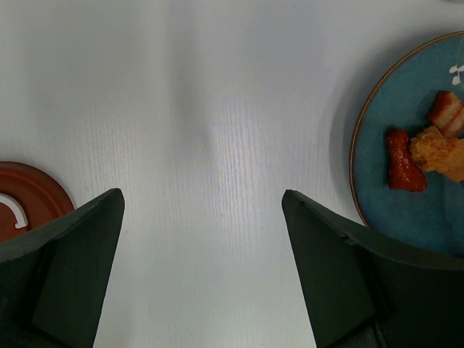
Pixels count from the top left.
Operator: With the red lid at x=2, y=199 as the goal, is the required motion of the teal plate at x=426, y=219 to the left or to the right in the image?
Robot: Left.
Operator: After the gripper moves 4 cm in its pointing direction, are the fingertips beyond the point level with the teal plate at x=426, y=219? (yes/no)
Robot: No.
